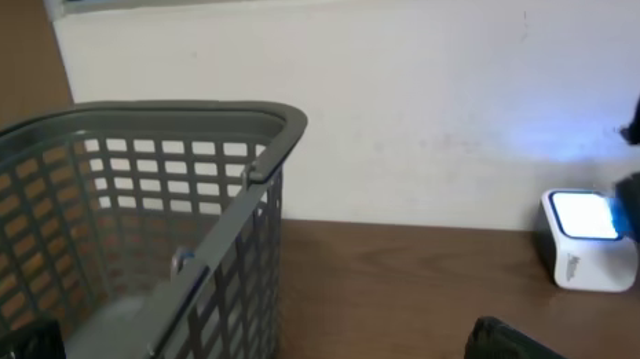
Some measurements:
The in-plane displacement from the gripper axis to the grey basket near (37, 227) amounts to 0.230 metres left and 0.166 metres down.
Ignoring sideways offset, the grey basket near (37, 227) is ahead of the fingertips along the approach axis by 0.311 metres.
